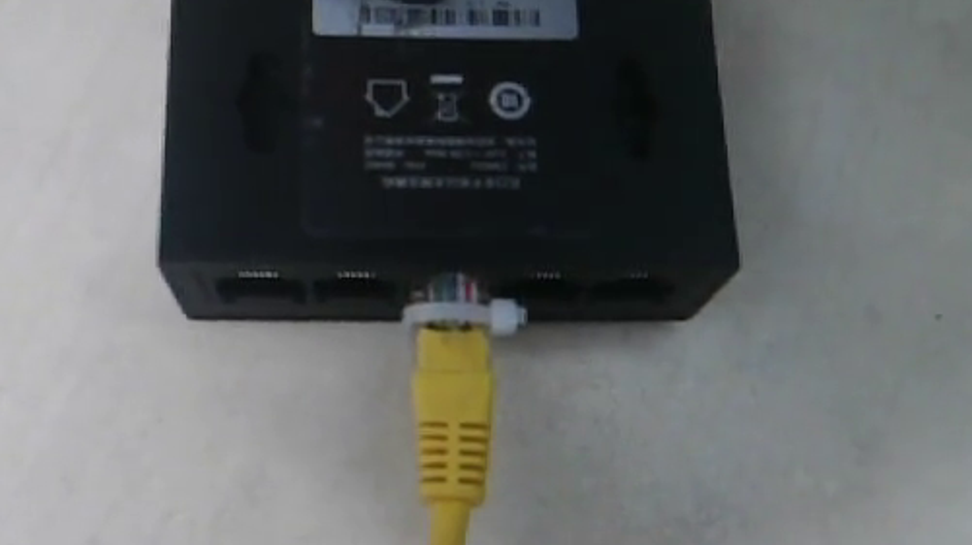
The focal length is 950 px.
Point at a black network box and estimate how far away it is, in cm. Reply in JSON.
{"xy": [509, 128], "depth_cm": 14.2}
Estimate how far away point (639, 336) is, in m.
0.161
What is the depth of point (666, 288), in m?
0.148
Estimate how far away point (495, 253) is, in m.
0.138
